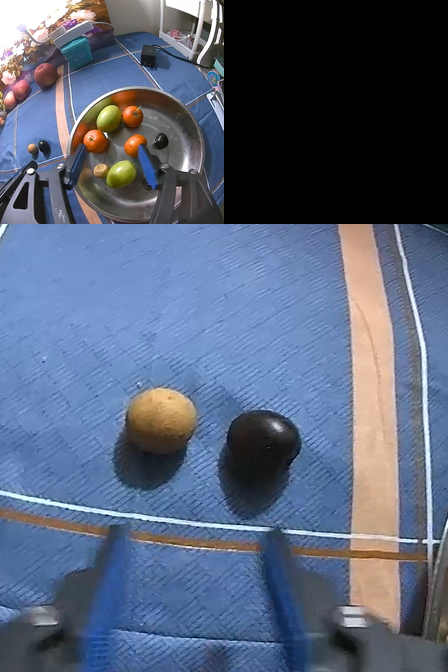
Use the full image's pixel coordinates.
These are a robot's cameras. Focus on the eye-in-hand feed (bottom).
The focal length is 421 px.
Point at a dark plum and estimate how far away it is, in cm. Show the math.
Position in the image: (263, 439)
Endpoints: (227, 448), (300, 441)
Size in the image = sqrt((300 - 227)^2 + (448 - 441)^2) = 73 px
Physical size: about 2.8 cm
Distance from the camera = focal length * physical size / size in the image = 421 * 2.8 / 73 = 16.1 cm
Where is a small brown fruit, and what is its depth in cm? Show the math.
Position in the image: (160, 420)
Endpoints: (124, 418), (196, 423)
Size in the image = sqrt((196 - 124)^2 + (423 - 418)^2) = 72 px
Physical size: about 2.7 cm
Distance from the camera = focal length * physical size / size in the image = 421 * 2.7 / 72 = 15.8 cm
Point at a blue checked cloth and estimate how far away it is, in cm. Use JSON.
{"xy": [82, 301], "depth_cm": 18.5}
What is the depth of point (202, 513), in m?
0.161
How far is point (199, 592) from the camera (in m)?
0.151
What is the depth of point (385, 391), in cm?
18.9
